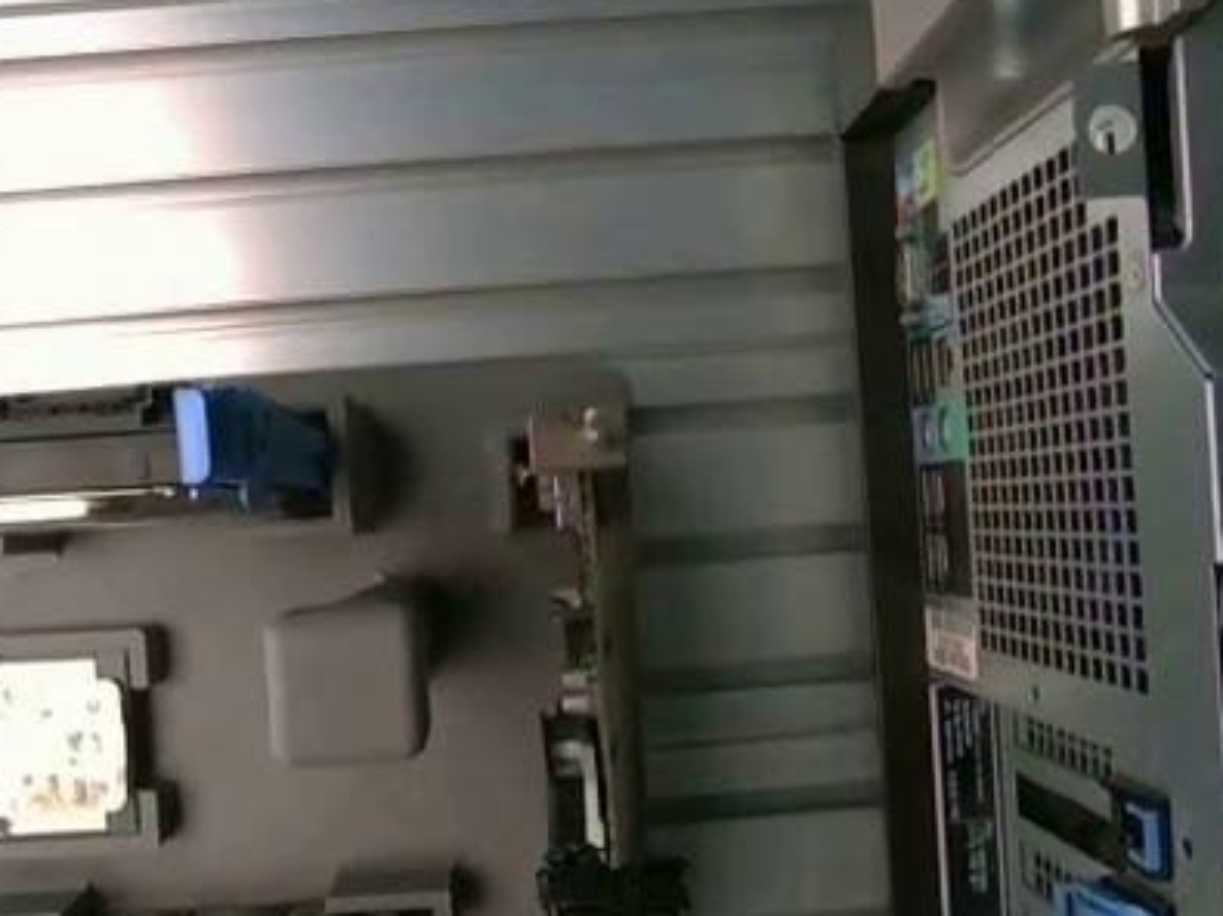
If the image were rotated 180 degrees in its own plane, which side of the square silver processor chip located at (47, 725) would the grey block located at (345, 663) be on, left or right?
Answer:
left
With x increasing rightward in the image, would sorting the list [the square silver processor chip located at (47, 725), the grey block located at (345, 663)] by descending x leave it unchanged?
Answer:
no
